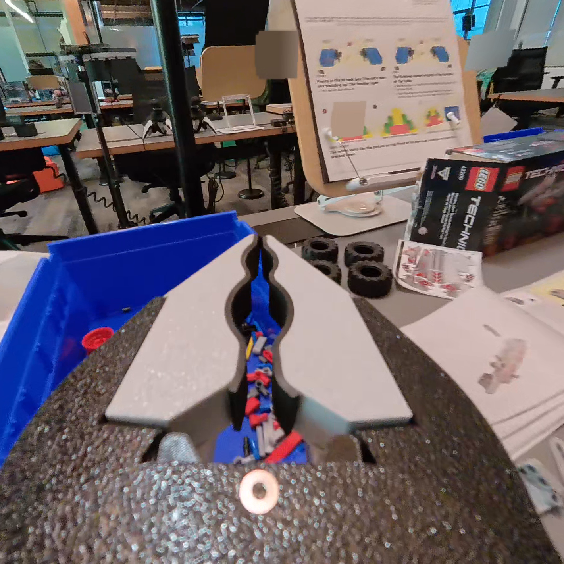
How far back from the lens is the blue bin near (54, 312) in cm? 28.1 cm.
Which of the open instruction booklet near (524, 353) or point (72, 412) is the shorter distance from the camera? Point (72, 412).
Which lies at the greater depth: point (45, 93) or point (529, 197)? Point (45, 93).
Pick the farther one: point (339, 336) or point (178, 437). Point (339, 336).
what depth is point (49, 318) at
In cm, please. 26.8 cm.
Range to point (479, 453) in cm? 6.2 cm.
